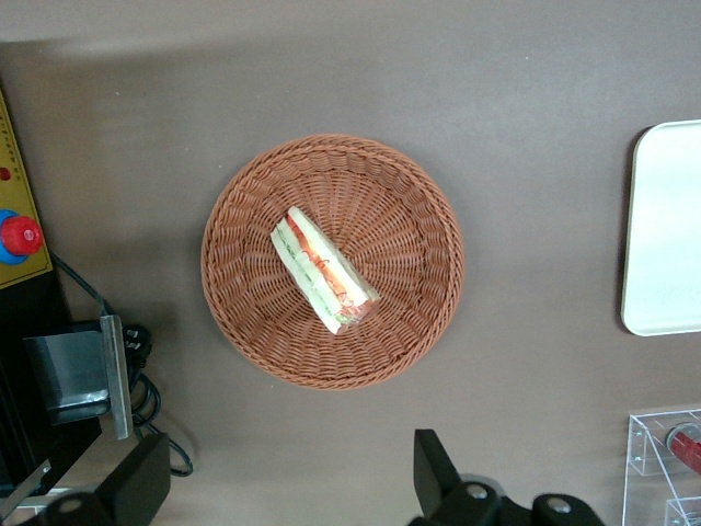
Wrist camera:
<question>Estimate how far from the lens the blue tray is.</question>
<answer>I don't see a blue tray.</answer>
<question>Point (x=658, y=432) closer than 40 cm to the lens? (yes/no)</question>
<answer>No.</answer>
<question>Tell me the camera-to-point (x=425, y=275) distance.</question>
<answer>51.6 cm.</answer>
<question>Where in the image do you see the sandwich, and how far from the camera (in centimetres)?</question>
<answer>(x=324, y=270), 42.9 cm</answer>
